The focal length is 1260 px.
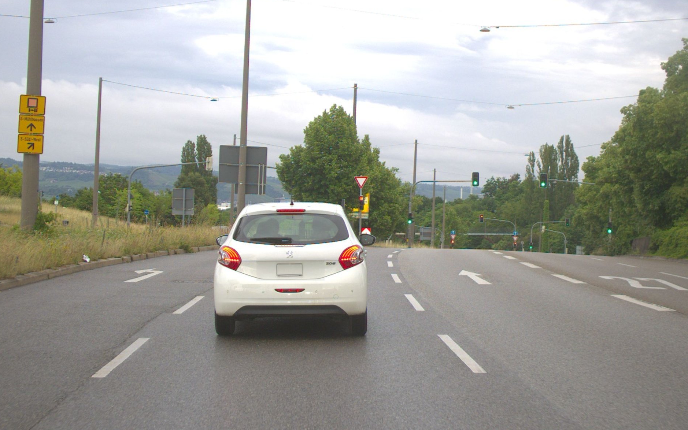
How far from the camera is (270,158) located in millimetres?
60767

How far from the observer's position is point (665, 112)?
179ft

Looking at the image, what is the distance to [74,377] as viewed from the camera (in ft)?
35.1

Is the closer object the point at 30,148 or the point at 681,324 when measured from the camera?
the point at 681,324

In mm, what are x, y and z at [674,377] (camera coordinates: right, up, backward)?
(2894, -1407, -10989)

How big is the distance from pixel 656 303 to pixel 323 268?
8.11 metres

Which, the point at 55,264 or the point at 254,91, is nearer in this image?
the point at 55,264

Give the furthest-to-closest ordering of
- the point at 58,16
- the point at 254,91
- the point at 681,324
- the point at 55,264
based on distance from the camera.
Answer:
the point at 254,91, the point at 58,16, the point at 55,264, the point at 681,324

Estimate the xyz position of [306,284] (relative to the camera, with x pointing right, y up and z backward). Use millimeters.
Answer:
(-374, -693, -12573)

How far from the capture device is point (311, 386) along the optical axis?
33.7 feet

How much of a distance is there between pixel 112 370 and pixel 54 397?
57.5 inches

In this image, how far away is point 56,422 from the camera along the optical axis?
8.46 metres

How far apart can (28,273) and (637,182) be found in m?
47.1

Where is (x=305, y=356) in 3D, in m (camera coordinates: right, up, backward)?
(-0.38, -1.38, -12.25)

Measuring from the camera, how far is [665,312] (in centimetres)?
1738

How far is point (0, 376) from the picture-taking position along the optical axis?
10.8 metres

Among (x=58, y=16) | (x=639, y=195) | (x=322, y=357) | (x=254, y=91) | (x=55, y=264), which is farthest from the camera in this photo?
(x=639, y=195)

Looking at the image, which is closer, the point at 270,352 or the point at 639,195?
the point at 270,352

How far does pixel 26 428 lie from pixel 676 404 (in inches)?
188

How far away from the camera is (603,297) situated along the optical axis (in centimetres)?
1998

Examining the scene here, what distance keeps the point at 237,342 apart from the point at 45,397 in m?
3.70

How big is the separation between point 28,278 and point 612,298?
9850 mm

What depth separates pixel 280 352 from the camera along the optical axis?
12610mm
